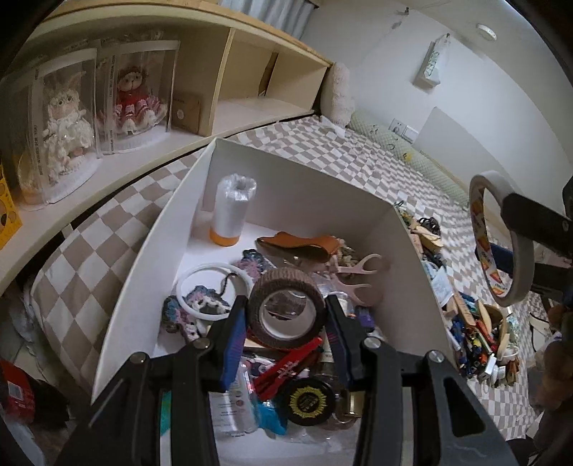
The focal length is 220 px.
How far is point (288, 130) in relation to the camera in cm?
66.0

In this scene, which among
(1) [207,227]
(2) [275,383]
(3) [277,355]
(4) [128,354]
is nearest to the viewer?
(4) [128,354]

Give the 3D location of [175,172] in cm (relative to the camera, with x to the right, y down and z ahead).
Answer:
(-19.1, -12.9, 34.0)

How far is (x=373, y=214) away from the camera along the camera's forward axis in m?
0.31

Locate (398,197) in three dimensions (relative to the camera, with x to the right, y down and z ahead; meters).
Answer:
(0.389, -0.165, 0.663)

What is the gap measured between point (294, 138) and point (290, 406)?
67.2 centimetres

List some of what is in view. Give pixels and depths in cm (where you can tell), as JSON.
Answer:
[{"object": "white box", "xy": [294, 171], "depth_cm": 26.2}, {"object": "brown roll", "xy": [286, 305]}]

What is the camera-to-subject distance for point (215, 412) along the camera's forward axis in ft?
0.46

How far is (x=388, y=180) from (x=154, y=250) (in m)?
0.80

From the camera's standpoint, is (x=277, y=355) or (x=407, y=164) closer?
(x=277, y=355)

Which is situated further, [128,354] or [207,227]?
[207,227]

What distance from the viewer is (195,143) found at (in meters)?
0.39

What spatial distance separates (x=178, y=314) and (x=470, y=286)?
2.323 feet

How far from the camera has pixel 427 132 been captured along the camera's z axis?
3.158ft

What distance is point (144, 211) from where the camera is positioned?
264 mm

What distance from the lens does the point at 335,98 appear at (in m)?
0.82

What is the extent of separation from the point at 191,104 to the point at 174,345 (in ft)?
1.45

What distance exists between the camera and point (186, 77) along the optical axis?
319 millimetres
